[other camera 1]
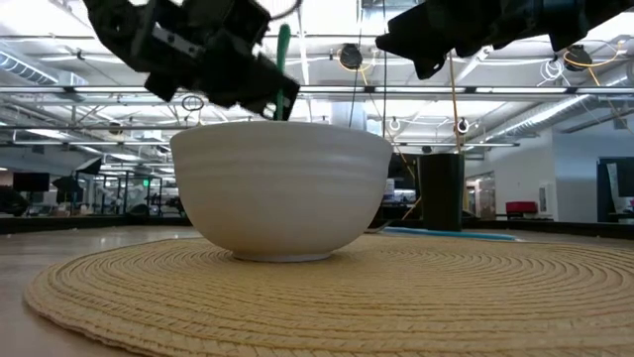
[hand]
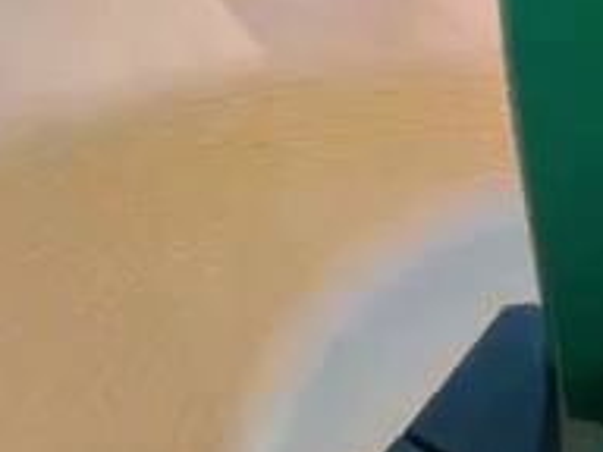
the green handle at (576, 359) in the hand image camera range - 8.7cm
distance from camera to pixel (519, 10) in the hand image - 6.8cm
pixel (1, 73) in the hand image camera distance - 38.2cm
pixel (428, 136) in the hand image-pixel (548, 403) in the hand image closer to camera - pixel (548, 403) in the hand image
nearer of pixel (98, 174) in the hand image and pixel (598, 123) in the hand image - pixel (598, 123) in the hand image
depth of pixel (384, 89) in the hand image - 35.9cm
